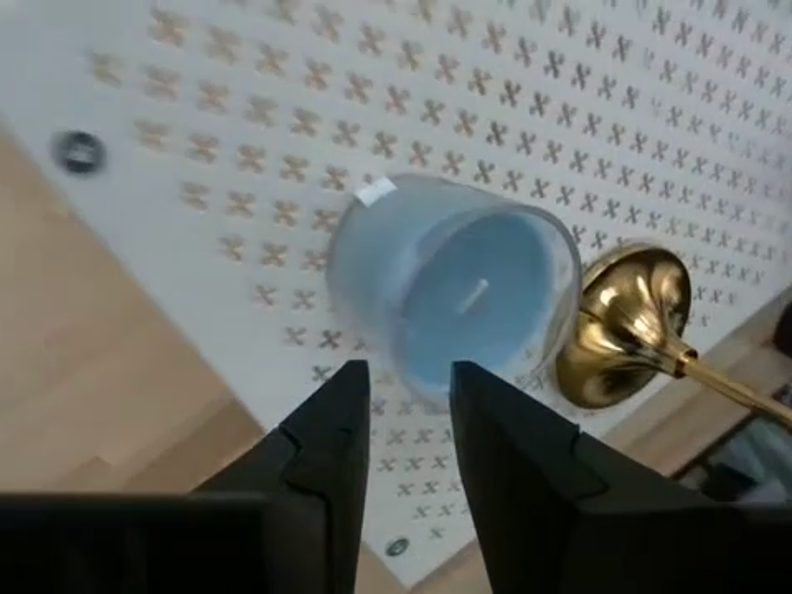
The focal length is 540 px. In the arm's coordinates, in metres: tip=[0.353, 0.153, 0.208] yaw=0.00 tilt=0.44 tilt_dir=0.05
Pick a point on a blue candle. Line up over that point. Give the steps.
Blue candle: at (449, 297)
Where the gripper would land: (322, 317)
Offset right in the image ≈ 0.017 m
Offset up in the image ≈ 0.014 m
Image right, in the arm's axes = (cos(yaw), sin(yaw)) = (cos(0.00), sin(0.00)) = (1.000, 0.000)
Image up, in the arm's axes = (-sin(yaw), cos(yaw)) = (0.000, 1.000)
Move = offset right × image right + offset up × image up = 0.017 × (1.000, 0.000) + 0.014 × (0.000, 1.000) = (0.017, 0.014) m
Goal = tip + move = (0.353, 0.153) + (0.017, 0.014) = (0.370, 0.167) m
Distance to move = √(0.017² + 0.014²) = 0.022 m
Lined up already (within 0.02 m)? 0.022 ≥ 0.02, so no
